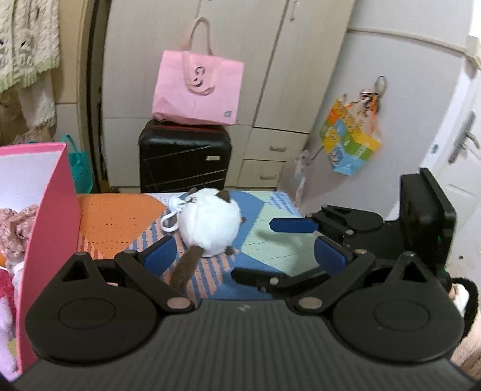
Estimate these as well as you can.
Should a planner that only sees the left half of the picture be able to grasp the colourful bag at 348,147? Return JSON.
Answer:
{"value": "no"}
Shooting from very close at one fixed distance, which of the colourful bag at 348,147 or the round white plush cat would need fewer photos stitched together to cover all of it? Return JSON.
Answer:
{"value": "the round white plush cat"}
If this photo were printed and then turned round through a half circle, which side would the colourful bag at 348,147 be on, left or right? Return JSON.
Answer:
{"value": "left"}
